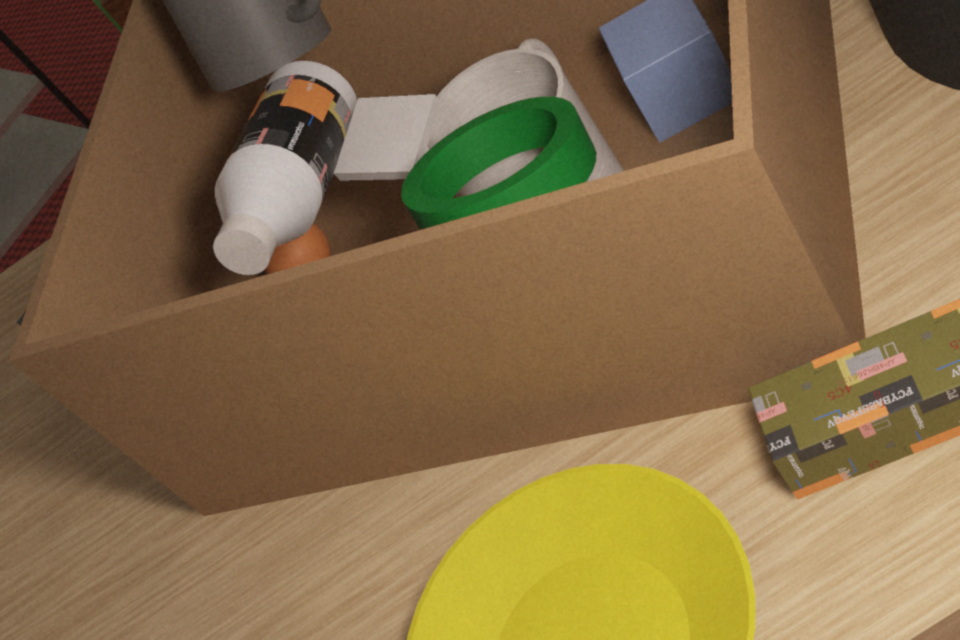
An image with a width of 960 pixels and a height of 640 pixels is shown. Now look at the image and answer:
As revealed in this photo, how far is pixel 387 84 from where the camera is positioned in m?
0.959

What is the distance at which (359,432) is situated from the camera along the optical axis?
0.763 meters

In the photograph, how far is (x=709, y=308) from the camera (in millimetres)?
655

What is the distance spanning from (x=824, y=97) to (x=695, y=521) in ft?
0.807

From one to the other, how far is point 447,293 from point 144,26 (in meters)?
0.352

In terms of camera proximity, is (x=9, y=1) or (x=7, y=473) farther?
(x=9, y=1)

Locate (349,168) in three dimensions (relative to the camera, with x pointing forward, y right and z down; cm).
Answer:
(80.2, -7.4, -8.5)

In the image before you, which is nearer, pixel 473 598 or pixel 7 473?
pixel 473 598

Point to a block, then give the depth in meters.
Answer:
(669, 64), 0.809 meters

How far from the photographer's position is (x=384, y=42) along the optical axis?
0.929 metres

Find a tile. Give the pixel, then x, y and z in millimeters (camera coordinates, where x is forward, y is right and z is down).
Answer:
(386,137), at (801, -53, -103)

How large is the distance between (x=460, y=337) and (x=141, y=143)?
0.290 m

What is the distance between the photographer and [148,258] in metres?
0.847

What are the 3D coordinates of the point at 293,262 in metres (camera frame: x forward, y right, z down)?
(0.895, -0.117, -0.036)

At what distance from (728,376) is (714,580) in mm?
105

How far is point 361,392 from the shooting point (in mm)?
733

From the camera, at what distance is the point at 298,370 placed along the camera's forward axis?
72.1 centimetres

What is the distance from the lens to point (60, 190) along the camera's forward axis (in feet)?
8.316

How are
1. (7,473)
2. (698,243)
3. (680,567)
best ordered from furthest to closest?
(7,473) → (680,567) → (698,243)
